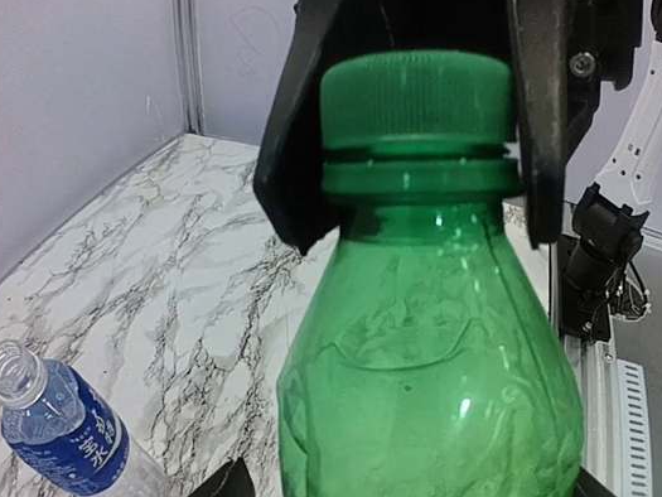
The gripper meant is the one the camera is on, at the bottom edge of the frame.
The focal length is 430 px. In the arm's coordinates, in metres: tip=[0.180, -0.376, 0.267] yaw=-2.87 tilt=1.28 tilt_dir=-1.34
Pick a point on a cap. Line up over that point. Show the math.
Cap: at (418, 99)
Going straight down, the gripper lands at: (398, 485)
Gap right in the image: about -0.007 m, after correcting for the viewing angle (in raw pixels, the point is right of the landing spot)
Gap up in the image: about 0.016 m
Image right, in the arm's axes = (cos(yaw), sin(yaw)) = (cos(-2.87), sin(-2.87)) = (-0.963, -0.268)
Image up, in the arm's axes = (-sin(yaw), cos(yaw)) = (0.268, -0.963)
Move = gap right * image right + gap up * image up = -0.007 * (-0.963, -0.268) + 0.016 * (0.268, -0.963) = (0.011, -0.014) m
Target = tip + move = (0.180, -0.376) + (0.011, -0.014) = (0.191, -0.390) m
Distance to move = sqrt(0.011^2 + (-0.014)^2) = 0.018 m
Lined up before moving (within 0.02 m)? 0.018 < 0.02, so yes
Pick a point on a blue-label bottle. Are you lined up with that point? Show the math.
Blue-label bottle: at (61, 429)
Going straight down, the gripper lands at: (398, 485)
Gap right in the image: about -0.165 m
Gap up in the image: about 0.031 m
Image right, in the arm's axes = (cos(yaw), sin(yaw)) = (cos(-2.87), sin(-2.87)) = (-0.963, -0.268)
Image up, in the arm's axes = (-sin(yaw), cos(yaw)) = (0.268, -0.963)
Move = gap right * image right + gap up * image up = -0.165 * (-0.963, -0.268) + 0.031 * (0.268, -0.963) = (0.167, 0.014) m
Target = tip + move = (0.180, -0.376) + (0.167, 0.014) = (0.347, -0.362) m
Distance to move = sqrt(0.167^2 + 0.014^2) = 0.168 m
Lined up (within 0.02 m)? 0.168 >= 0.02, so no
